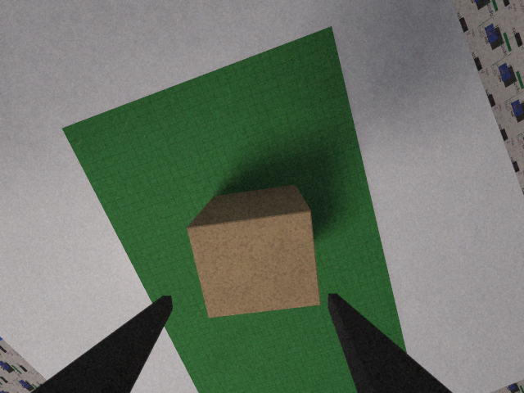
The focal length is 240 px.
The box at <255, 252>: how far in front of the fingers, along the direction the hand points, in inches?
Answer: 2.2 inches
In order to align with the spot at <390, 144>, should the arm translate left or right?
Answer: Right
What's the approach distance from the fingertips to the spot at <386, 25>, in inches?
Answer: 5.6 inches
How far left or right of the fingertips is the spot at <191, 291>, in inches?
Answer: 3.2 inches to the left
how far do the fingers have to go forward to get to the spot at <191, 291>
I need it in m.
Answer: 0.153 meters
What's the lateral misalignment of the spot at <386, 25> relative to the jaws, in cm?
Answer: 11.8 centimeters to the right
